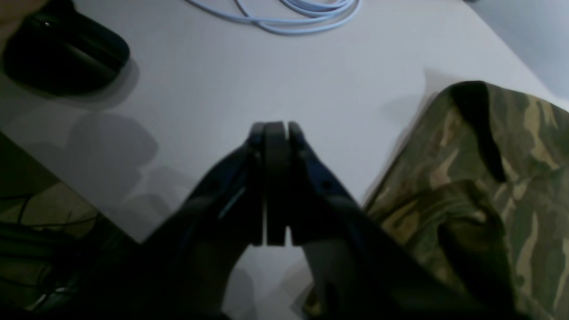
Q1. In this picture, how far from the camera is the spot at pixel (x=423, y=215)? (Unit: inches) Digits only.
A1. 8.5

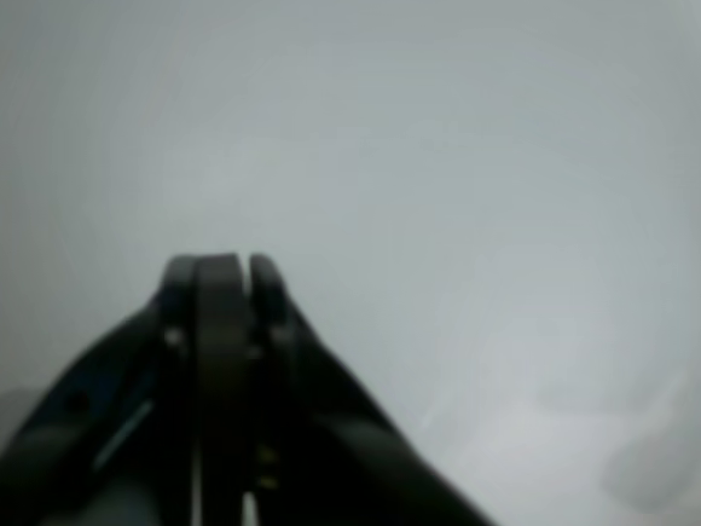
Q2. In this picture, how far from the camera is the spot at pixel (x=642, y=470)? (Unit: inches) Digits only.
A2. 8.0

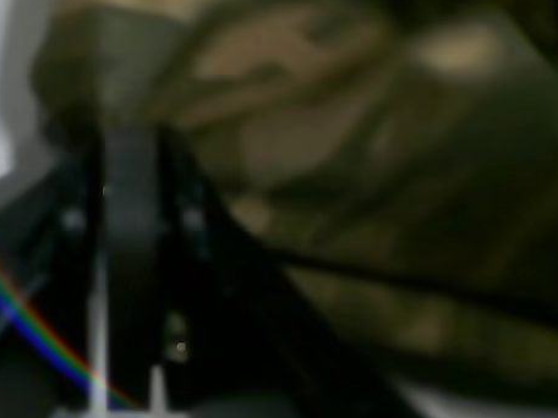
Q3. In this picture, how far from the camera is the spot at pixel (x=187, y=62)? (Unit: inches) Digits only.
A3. 4.8

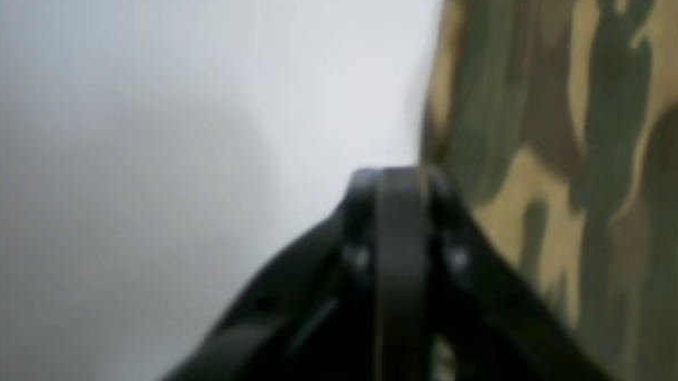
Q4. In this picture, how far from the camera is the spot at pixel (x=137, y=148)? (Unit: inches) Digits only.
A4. 7.4

